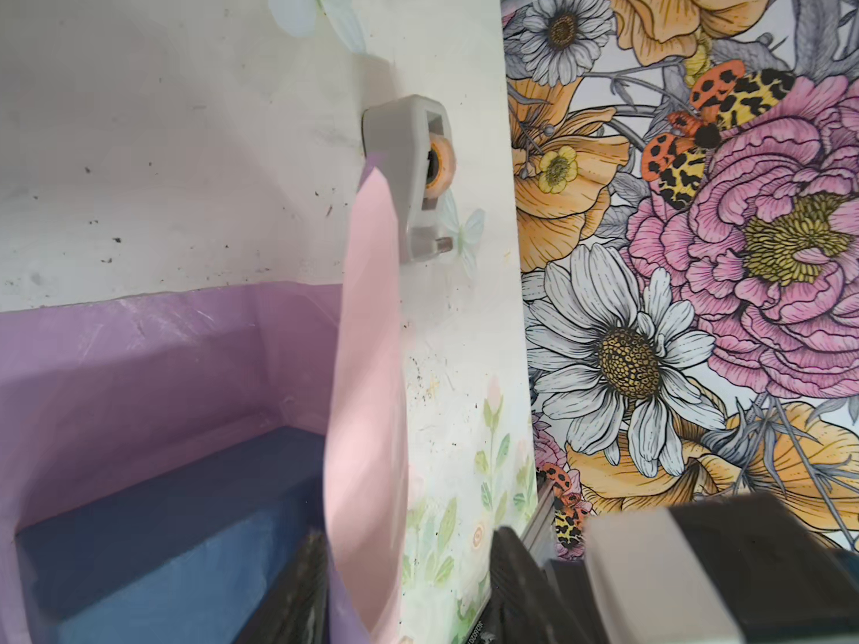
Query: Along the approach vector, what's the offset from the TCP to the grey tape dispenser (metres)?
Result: Approx. 0.251 m
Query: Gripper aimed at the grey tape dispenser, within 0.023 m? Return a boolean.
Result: False
